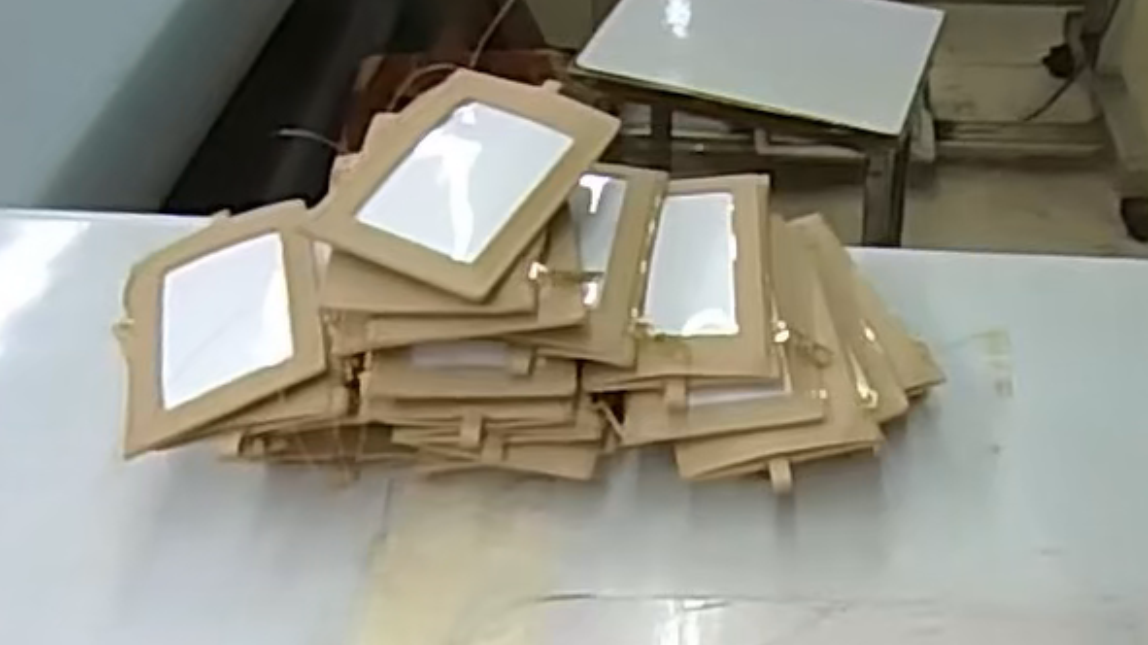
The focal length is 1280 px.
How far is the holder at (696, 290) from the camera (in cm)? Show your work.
Edge pixels: (710, 177), (709, 381)
Actual size ≈ 8.1 cm
Apparent size = √((710 − 709)² + (381 − 177)²) = 204 px
Distance = focal length × actual size ÷ apparent size = 1280 × 8.1 ÷ 204 = 50.8 cm
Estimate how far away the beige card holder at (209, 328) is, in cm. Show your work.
Edge pixels: (302, 202), (125, 454)
Actual size ≈ 11.9 cm
Apparent size = √((302 − 125)² + (454 − 202)²) = 308 px
Distance = focal length × actual size ÷ apparent size = 1280 × 11.9 ÷ 308 = 49.5 cm
